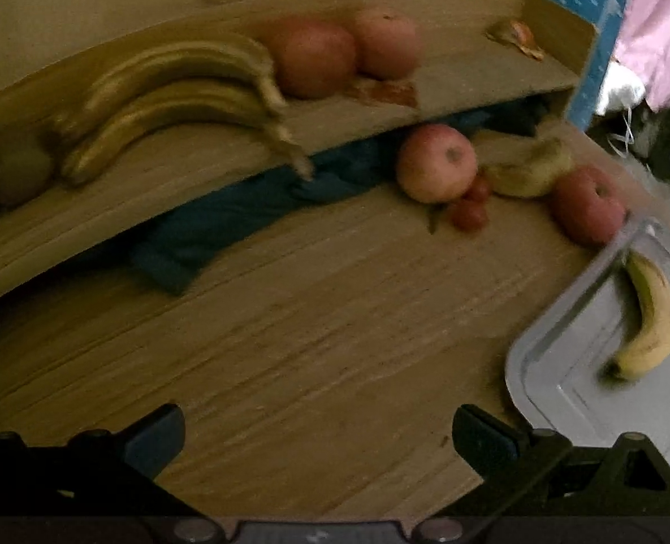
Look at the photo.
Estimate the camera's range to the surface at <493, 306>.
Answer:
28.3 centimeters
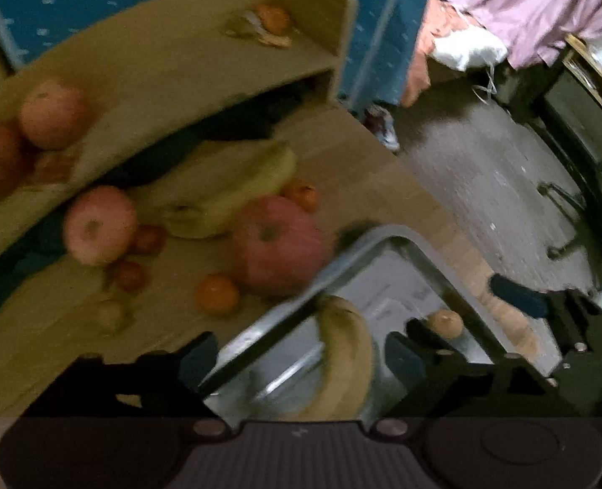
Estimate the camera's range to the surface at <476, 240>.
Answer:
113.3 centimeters
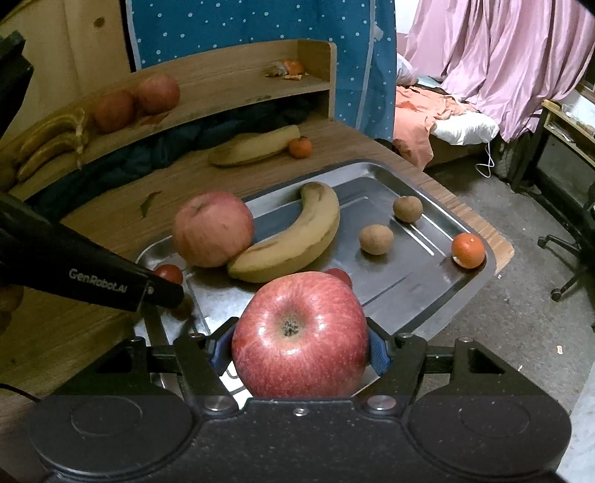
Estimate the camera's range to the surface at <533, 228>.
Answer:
129.6 centimeters
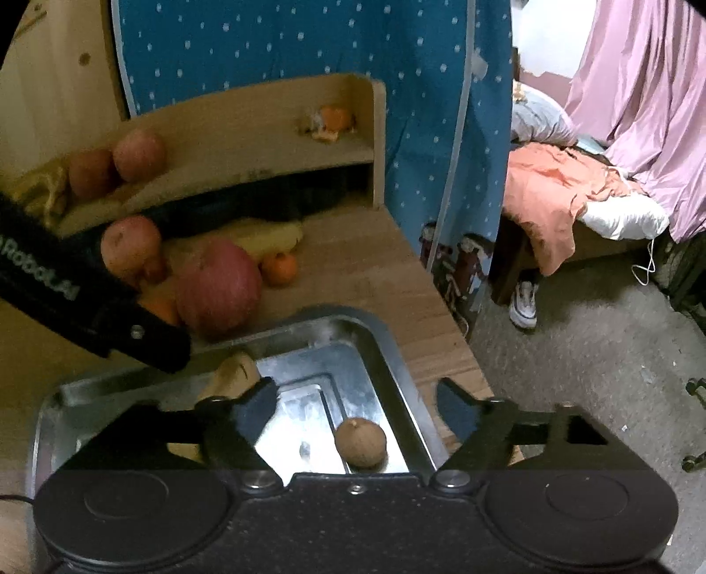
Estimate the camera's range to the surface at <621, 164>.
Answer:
129.4 centimeters
